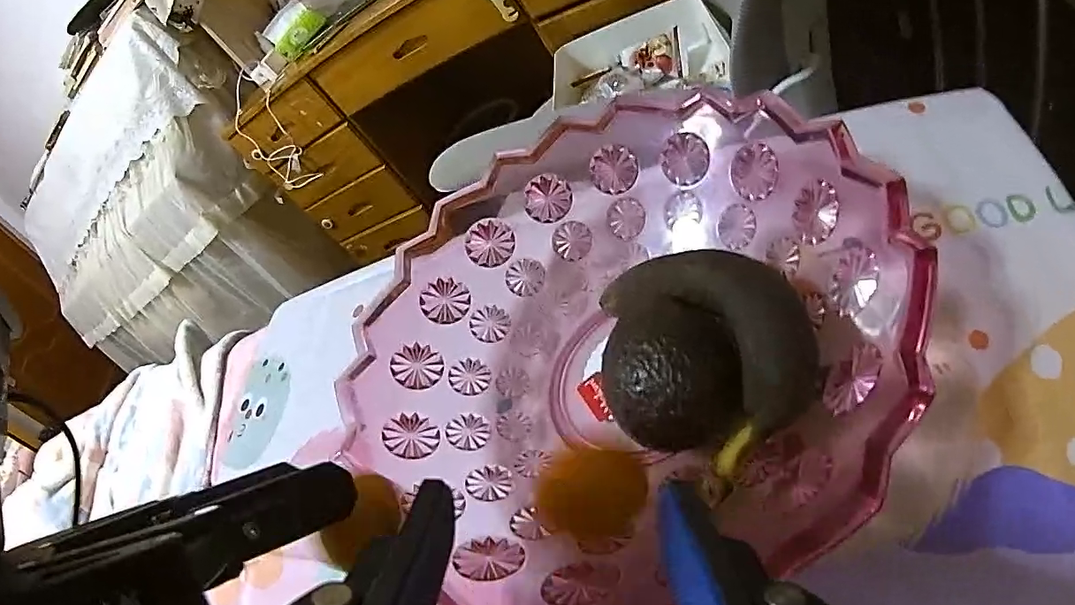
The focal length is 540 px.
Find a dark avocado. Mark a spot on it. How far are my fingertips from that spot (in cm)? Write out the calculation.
Where the fingertips would meet: pixel (560, 500), depth: about 12.9 cm
Dark avocado: pixel (668, 355), depth: about 20.4 cm
Forward = object depth - fingertip depth = 20.4 - 12.9 = 7.5 cm
Right of the fingertips: about 4.2 cm
Down from the fingertips: about -3.5 cm
Straight-line distance = sqrt(forward^2 + right^2 + down^2) = sqrt(7.5^2 + 4.2^2 + (-3.5)^2) = 9.3 cm
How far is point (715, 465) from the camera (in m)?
0.19
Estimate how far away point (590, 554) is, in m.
0.19
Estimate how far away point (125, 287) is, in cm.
145.9
